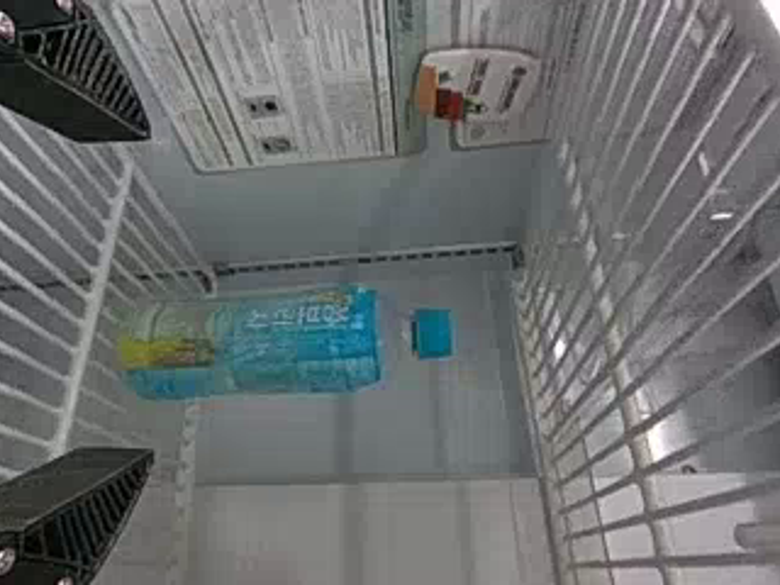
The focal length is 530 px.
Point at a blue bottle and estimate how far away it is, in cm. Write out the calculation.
Pixel: (308, 340)
Edge pixels: (118, 357), (375, 335)
Size in the image = sqrt((375 - 118)^2 + (357 - 335)^2) = 258 px
True size ≈ 15.8 cm
Distance = focal length * true size / size in the image = 530 * 15.8 / 258 = 32.5 cm
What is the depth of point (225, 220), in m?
0.430
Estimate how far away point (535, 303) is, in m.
0.413
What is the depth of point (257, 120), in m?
0.336
